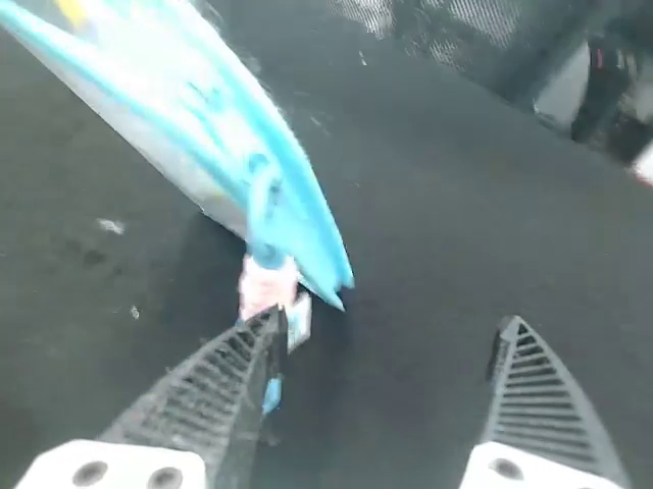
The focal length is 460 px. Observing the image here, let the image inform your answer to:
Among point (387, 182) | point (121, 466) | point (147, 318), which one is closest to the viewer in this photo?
point (121, 466)

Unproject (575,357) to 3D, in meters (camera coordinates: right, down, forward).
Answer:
(0.154, 0.070, 0.279)

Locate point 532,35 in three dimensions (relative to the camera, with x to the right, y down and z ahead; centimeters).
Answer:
(20.4, -19.9, 44.7)

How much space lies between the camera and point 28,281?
0.866 feet

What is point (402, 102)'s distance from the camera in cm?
41.0

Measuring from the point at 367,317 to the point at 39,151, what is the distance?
25.3 cm

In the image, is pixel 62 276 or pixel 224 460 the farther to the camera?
pixel 62 276

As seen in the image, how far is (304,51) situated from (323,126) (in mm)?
108

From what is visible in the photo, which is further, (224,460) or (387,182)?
(387,182)

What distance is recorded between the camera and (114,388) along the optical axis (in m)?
0.24

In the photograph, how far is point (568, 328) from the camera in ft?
0.95

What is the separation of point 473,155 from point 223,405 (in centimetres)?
33.4

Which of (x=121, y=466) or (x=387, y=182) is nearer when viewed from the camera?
(x=121, y=466)

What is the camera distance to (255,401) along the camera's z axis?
109 millimetres

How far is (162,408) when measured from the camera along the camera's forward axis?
0.09 meters

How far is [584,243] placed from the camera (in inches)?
13.11

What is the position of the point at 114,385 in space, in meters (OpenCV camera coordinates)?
(-0.105, 0.074, 0.237)

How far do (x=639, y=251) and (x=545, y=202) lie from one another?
72mm

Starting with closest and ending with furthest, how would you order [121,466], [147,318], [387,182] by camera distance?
[121,466] < [147,318] < [387,182]

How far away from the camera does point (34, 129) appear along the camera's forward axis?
13.18 inches

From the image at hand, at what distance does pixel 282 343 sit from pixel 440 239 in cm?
21.5

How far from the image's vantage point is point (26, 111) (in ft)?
1.13

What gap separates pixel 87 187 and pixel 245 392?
25.9 cm
